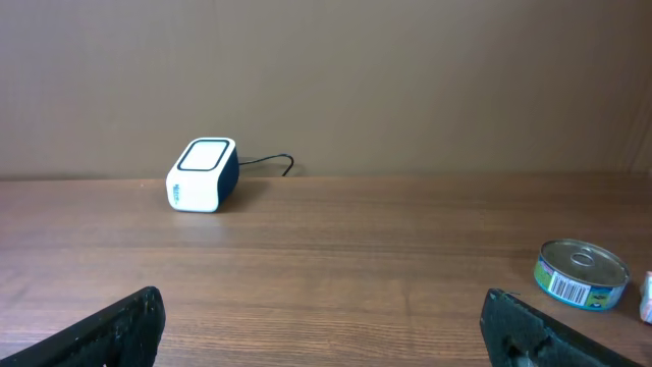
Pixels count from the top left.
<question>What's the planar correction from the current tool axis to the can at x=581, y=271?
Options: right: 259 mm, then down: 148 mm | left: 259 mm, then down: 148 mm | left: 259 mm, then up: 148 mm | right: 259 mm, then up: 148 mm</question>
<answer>right: 259 mm, then down: 148 mm</answer>
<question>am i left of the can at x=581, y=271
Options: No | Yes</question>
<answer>Yes</answer>
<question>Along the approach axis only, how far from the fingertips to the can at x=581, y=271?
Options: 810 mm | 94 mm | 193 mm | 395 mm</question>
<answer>193 mm</answer>
